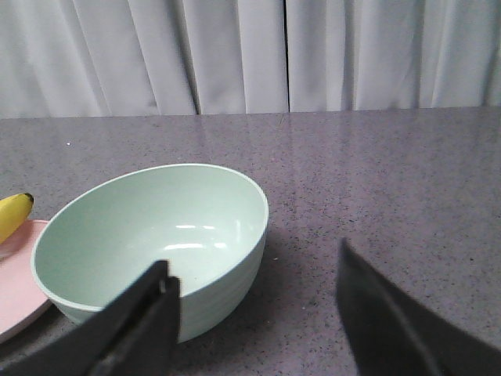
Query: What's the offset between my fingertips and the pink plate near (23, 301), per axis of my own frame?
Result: The TCP reaches the pink plate after a tool-frame translation of 23.1 centimeters left, 18.3 centimeters down and 22.4 centimeters forward.
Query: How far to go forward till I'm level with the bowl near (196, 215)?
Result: Moving straight along its axis, the tool tip reaches the level of the bowl near (196, 215) after 29.1 centimeters.
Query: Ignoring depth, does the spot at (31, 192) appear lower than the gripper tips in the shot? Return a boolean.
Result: False.
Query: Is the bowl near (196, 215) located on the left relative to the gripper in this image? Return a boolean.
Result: True
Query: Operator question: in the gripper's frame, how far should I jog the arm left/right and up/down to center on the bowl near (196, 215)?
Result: To center the bowl near (196, 215) on the tool axis, the gripper moves 6.4 centimeters left and 11.9 centimeters down.
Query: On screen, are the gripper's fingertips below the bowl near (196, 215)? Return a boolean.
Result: True.
